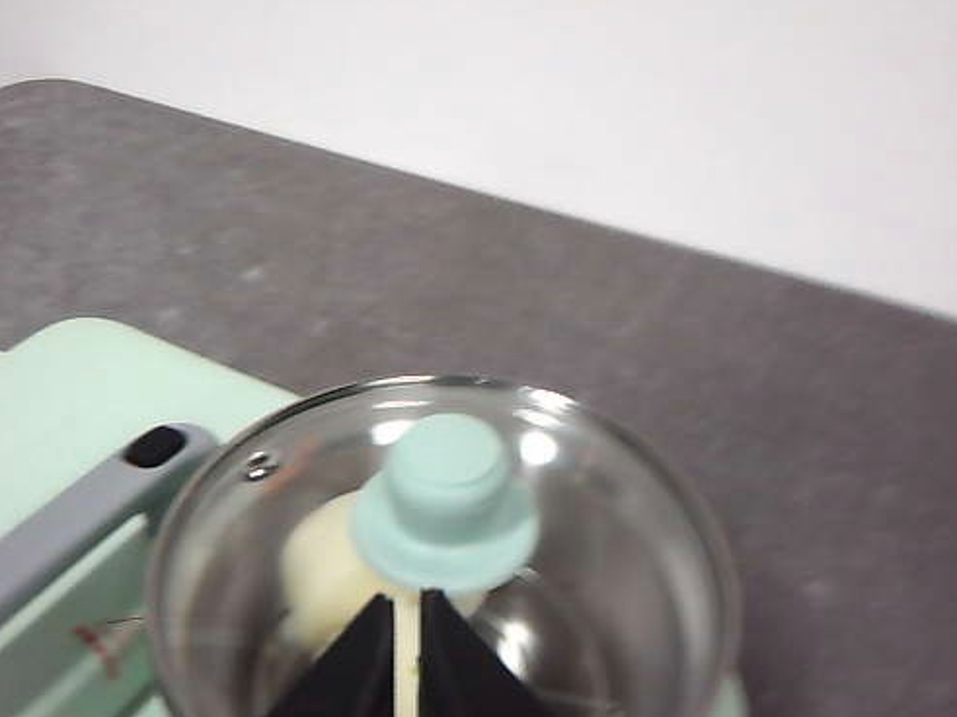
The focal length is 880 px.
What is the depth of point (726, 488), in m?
0.464
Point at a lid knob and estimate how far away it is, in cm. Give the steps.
Pixel: (447, 521)
Endpoints: (388, 453), (511, 576)
Apparent size = sqrt((511 - 388)^2 + (576 - 453)^2) = 174 px
Physical size: about 4.2 cm
Depth = focal length * physical size / apparent size = 880 * 4.2 / 174 = 21.2 cm
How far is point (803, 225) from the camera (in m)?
0.607
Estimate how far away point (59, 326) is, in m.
0.424
